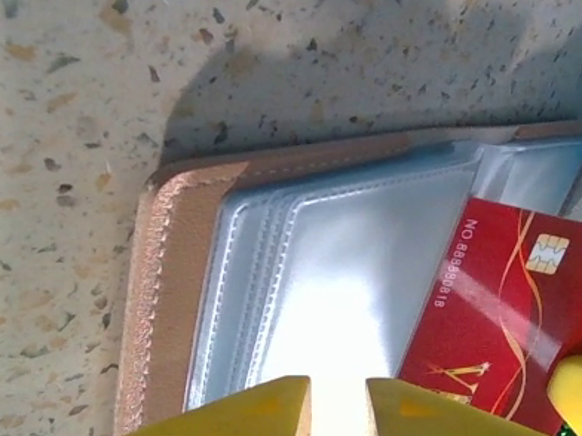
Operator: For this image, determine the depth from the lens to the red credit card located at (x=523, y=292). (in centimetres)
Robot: 15.0 cm.
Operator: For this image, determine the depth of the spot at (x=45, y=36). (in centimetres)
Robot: 6.6 cm.
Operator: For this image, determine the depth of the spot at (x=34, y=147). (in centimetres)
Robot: 7.2 cm.
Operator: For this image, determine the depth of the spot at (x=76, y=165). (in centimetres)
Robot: 7.7 cm.
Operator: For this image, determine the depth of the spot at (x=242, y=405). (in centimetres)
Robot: 8.0 cm.
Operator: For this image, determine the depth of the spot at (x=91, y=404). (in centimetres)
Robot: 10.3 cm.
